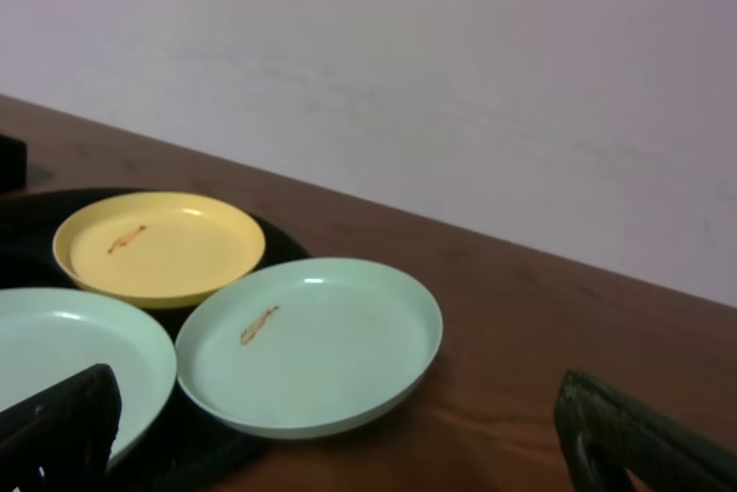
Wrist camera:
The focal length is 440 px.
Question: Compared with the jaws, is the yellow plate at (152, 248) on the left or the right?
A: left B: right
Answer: A: left

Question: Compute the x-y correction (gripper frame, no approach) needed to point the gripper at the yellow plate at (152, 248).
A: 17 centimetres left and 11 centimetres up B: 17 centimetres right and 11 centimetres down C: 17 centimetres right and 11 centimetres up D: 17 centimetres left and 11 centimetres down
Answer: D: 17 centimetres left and 11 centimetres down

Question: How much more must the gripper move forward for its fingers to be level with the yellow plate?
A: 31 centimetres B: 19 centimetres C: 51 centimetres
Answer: A: 31 centimetres

